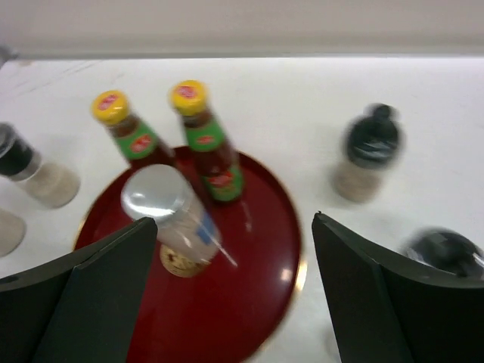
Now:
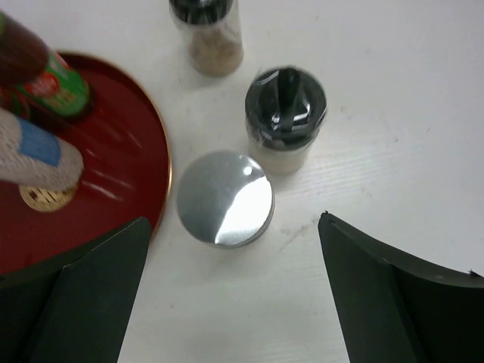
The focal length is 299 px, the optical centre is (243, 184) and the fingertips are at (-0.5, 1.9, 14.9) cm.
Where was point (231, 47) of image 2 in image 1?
[372, 181]
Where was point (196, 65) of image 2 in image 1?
[339, 188]
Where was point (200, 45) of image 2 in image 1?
[349, 175]
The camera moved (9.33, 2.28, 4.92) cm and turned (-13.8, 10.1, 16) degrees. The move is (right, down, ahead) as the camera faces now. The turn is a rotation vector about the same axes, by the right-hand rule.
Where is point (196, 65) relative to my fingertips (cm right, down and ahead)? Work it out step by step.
Match in image 1: (339, 188)
Lens distortion: small
Corrected for the turn = (339, 188) rotated by (13.8, -10.1, -16) degrees = (274, 97)
Parallax in x = 274 - 196 = 78 px
Pixels from centre = 274 - 243 = 31 px
Depth = (focal length · move right - pixels from centre · move ahead) / parallax = (299 · 9.33 - 31 · 4.92) / 78 = (2789.67 - 152.52) / 78 = 2637.15 / 78 = 33.8 cm
Right of the camera = (x - centre x) · depth / focal length = (196 - 243) · 33.8 / 299 = -5.3 cm
Down from the camera = (y - centre y) · depth / focal length = (65 - 184) · 33.8 / 299 = -13.5 cm
From the fingertips = (right, down, depth) - fingertips = (-5.3, -13.5, 33.8) - (-0.5, 1.9, 14.9) = (-4.8, -15.4, 18.9) cm
Would the fingertips close on that exact spot? no
